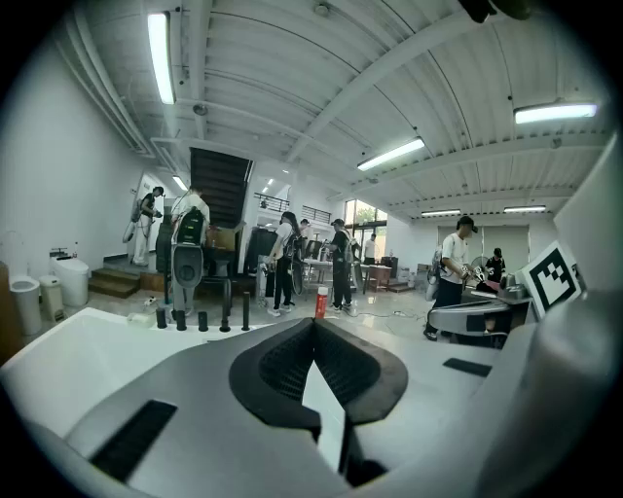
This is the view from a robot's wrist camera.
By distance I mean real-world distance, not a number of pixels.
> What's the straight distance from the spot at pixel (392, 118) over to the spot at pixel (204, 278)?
Around 4.43 meters.
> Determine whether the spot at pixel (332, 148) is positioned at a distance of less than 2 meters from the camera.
No.
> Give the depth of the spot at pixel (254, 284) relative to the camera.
Around 3.00 meters.
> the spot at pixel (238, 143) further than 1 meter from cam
Yes.
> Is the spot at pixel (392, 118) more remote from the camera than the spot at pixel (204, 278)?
No.
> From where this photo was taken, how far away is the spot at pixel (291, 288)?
Around 2.48 meters.
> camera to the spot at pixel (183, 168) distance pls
Around 3.14 meters.
